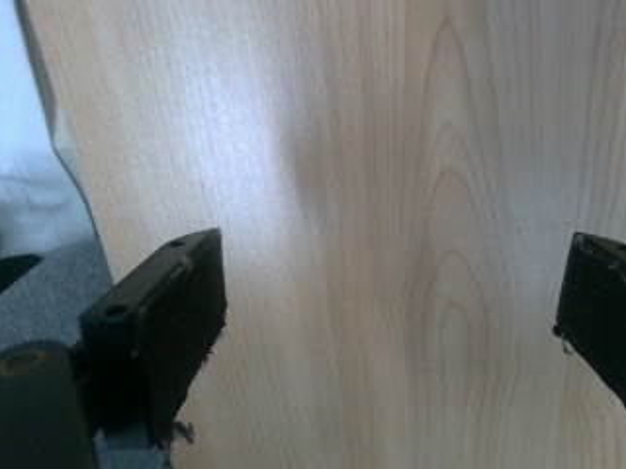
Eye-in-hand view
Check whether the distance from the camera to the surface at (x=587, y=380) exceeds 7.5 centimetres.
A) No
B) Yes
B
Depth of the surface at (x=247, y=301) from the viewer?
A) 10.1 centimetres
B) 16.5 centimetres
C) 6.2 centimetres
B
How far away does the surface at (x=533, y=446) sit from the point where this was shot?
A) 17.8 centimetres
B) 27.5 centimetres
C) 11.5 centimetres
A
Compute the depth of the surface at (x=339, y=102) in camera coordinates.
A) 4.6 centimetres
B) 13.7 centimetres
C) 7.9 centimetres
B
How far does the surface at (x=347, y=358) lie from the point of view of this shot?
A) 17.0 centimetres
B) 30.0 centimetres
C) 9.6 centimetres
A
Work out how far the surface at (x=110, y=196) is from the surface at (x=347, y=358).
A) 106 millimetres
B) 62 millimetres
A
